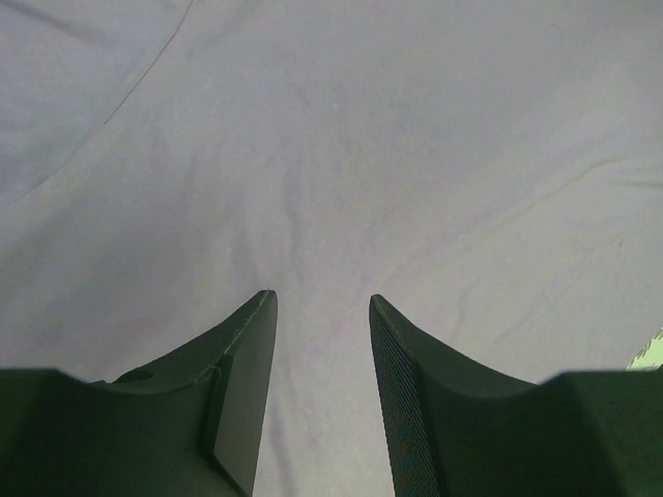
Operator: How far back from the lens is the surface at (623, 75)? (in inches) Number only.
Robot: 12.9
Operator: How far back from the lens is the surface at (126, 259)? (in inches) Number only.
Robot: 9.0
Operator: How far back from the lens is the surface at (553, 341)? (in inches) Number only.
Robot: 13.9
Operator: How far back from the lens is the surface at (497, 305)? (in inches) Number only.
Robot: 12.8
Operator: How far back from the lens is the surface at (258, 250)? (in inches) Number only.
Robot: 9.9
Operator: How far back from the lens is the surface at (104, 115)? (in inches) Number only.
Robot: 8.3
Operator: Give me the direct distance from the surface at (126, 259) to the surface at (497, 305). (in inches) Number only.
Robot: 10.7
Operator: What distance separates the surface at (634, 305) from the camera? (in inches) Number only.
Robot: 15.0
